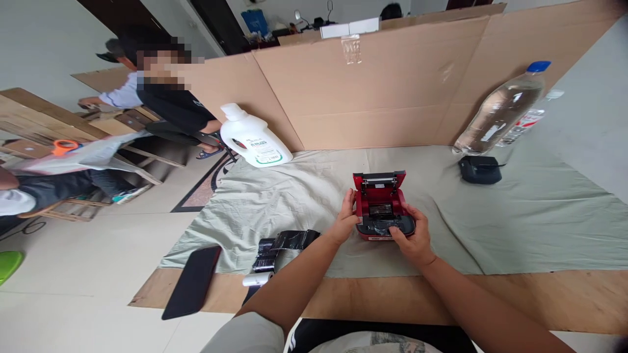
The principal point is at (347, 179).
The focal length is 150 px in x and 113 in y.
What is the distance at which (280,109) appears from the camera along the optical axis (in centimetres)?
53.7

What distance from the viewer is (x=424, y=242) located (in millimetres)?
295

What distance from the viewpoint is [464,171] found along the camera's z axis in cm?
50.1

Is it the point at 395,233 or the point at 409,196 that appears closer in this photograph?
the point at 395,233

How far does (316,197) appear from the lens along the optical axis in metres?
0.509

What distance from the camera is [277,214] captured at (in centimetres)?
48.8

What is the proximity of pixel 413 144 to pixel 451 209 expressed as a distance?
38.3 centimetres

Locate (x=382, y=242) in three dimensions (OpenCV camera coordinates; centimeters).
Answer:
(8.9, 21.1, 38.6)

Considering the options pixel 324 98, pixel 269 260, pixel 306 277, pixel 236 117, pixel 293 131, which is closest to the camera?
pixel 306 277

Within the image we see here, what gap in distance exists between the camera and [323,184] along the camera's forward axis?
544 millimetres

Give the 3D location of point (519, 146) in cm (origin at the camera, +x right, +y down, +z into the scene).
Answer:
(64.9, -15.7, 57.3)

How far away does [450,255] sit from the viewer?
351 mm

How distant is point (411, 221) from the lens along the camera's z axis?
32.1 centimetres

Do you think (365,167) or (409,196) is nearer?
(409,196)

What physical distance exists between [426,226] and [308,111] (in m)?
0.590

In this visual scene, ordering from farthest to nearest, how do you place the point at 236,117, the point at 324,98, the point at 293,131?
the point at 293,131 > the point at 324,98 > the point at 236,117

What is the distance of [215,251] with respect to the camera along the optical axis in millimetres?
428

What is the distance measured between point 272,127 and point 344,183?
391 millimetres

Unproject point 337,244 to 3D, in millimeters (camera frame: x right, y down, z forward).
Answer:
(-19, 181, 320)

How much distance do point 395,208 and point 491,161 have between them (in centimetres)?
37.6

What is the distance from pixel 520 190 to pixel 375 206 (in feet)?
1.510

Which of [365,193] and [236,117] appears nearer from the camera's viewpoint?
[365,193]

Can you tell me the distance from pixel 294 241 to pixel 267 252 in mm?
85
